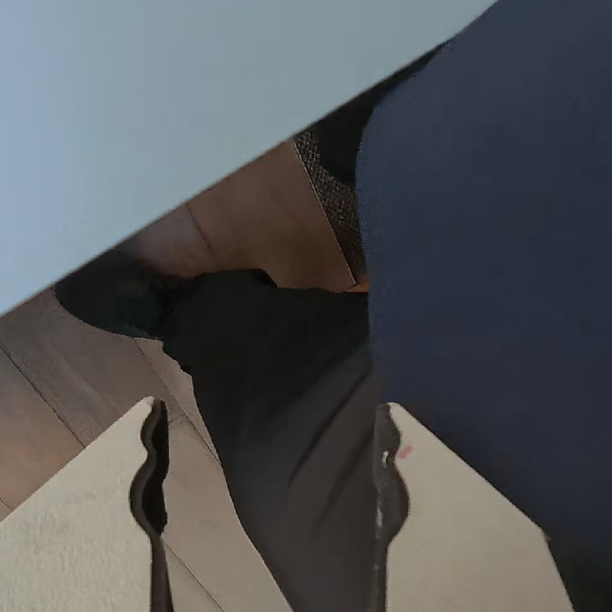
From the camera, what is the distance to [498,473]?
151mm

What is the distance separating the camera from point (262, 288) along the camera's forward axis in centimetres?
58.5

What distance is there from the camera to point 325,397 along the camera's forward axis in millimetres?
326

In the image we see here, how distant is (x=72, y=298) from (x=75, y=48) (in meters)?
0.747

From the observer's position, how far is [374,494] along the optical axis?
25.9cm

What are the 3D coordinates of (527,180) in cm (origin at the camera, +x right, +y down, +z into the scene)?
(5.5, -2.8, 17.4)

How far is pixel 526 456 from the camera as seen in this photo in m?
0.148

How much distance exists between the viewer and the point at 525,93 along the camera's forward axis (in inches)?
7.14

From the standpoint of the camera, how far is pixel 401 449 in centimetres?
11.1

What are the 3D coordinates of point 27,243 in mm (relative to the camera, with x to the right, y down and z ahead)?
(-70, -14, 163)

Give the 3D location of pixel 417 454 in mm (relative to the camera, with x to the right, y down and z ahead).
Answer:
(20, 27, 109)

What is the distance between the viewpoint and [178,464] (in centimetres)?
101.2

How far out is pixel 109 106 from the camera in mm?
162
